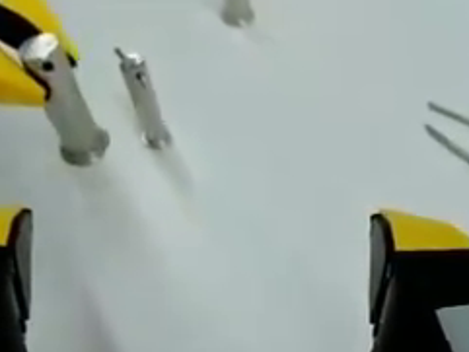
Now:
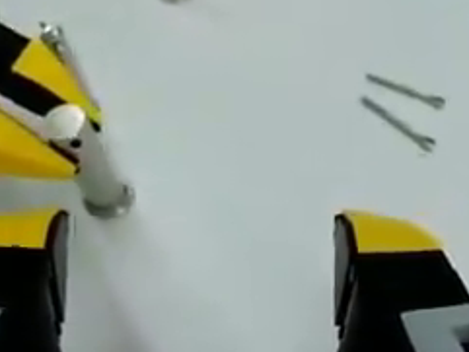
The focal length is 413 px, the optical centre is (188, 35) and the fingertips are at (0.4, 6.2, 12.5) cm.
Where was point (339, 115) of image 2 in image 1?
[402, 143]
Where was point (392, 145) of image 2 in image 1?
[455, 172]
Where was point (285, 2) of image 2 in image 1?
[345, 29]
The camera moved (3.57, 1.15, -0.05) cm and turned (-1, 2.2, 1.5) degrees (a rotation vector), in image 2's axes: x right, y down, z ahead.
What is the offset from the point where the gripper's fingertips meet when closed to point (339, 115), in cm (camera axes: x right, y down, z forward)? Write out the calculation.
In image 1: (402, 143)
Lens distortion: too large to triangulate
Estimated depth ~ 21.7 cm
Right of the camera ~ 8.4 cm
Down from the camera ~ 4.5 cm
Offset = (right, down, depth) - fingertips = (8.4, 4.5, 21.7) - (0.4, 6.2, 12.5) = (8.0, -1.7, 9.2) cm
If I closed now, would that point be between the fingertips? no
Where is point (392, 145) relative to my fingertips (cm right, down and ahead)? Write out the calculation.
In image 1: (455, 172)
Lens distortion: too large to triangulate
Estimated depth ~ 19.5 cm
Right of the camera ~ 10.8 cm
Down from the camera ~ 5.9 cm
Offset = (right, down, depth) - fingertips = (10.8, 5.9, 19.5) - (0.4, 6.2, 12.5) = (10.4, -0.3, 7.0) cm
If I closed now, would that point be between the fingertips? no
